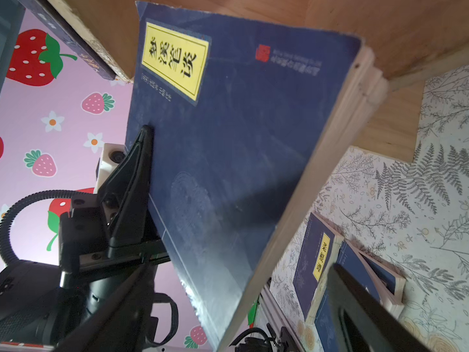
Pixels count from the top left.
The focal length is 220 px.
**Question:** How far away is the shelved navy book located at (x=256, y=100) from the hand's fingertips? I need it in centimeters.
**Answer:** about 7.1 centimeters

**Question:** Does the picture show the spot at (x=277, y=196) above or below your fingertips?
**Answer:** above

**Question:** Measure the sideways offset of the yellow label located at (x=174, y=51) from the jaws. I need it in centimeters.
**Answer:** 4.3 centimeters left

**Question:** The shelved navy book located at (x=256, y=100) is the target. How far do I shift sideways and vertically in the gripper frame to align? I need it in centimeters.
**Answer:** 0.5 centimeters right, 6.7 centimeters up

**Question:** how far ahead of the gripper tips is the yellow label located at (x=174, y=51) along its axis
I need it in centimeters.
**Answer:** about 8.5 centimeters

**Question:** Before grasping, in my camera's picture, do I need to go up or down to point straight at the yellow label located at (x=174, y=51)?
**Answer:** up

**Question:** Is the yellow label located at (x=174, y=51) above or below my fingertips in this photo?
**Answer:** above

